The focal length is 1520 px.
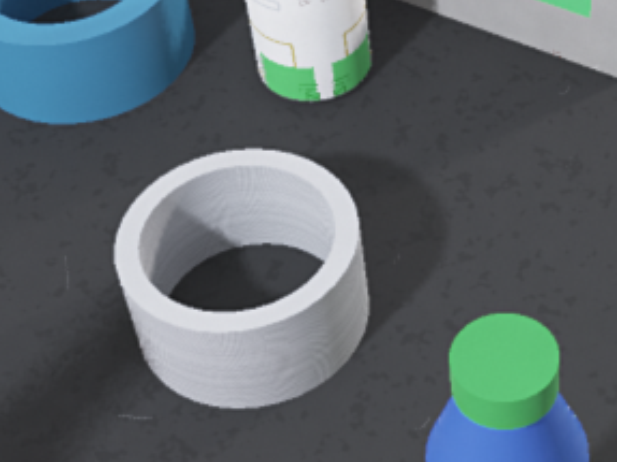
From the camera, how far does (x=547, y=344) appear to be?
41.4cm

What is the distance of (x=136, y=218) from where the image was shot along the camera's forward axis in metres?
0.610

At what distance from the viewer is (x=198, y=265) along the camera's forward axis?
65.4 cm

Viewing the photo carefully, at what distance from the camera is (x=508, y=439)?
0.418m

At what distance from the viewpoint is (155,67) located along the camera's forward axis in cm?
71.8

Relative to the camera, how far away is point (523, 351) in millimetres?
414
